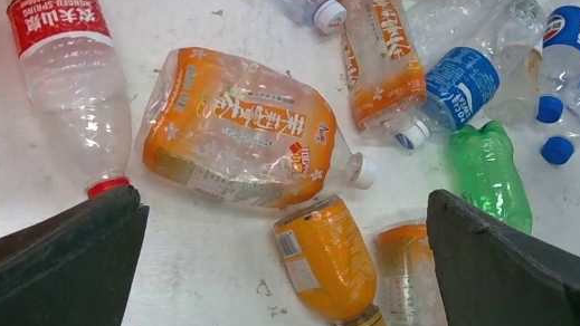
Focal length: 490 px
Prompt: Compared with the jaws, is the crumpled orange-labelled bottle located at (236, 131) on the left or the right?
Response: left

Prompt: I'd like the distance from the camera to the crumpled orange-labelled bottle located at (236, 131). Report lengths in cm.
Response: roughly 37.5 centimeters

